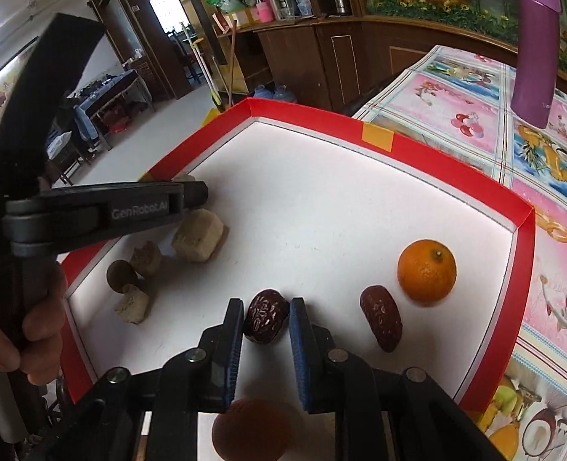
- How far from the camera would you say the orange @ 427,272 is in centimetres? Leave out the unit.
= 10.4
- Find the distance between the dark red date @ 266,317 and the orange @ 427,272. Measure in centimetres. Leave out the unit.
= 7.7
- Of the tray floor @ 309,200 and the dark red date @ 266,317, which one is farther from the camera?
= tray floor
